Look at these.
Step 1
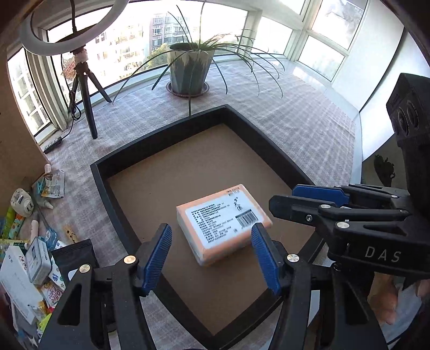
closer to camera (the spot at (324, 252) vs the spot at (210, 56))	the spot at (324, 252)
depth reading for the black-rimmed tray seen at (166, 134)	307 mm
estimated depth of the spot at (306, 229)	287 mm
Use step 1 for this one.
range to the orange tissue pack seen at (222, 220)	209 mm
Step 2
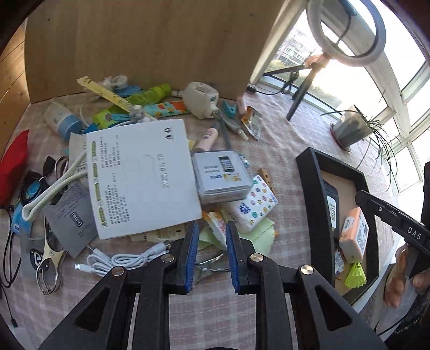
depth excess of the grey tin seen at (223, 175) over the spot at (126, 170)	43 mm
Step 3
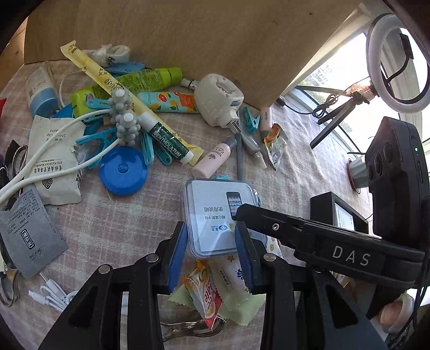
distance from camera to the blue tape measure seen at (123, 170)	139 mm
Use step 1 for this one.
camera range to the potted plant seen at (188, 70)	362 mm
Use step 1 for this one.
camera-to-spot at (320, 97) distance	706 mm
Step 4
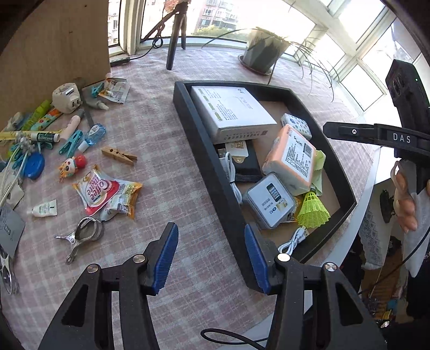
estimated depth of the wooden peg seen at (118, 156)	209 mm
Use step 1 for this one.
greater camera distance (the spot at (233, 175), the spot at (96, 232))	the spot at (233, 175)
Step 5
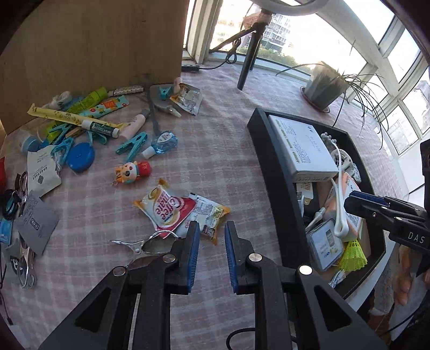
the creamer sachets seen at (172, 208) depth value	196 mm
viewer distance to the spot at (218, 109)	302 mm
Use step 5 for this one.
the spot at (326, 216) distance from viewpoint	228 mm
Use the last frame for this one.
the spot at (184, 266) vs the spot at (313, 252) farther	the spot at (313, 252)
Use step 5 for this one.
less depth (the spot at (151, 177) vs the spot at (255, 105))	the spot at (151, 177)
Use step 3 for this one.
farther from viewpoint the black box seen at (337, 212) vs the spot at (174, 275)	the black box seen at (337, 212)
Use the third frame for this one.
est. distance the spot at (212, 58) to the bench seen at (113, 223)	246 mm
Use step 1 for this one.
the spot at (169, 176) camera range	296 mm
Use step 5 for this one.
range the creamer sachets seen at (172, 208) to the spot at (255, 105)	290 mm
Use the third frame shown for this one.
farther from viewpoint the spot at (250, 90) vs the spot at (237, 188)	the spot at (250, 90)
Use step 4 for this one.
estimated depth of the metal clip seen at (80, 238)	154 mm
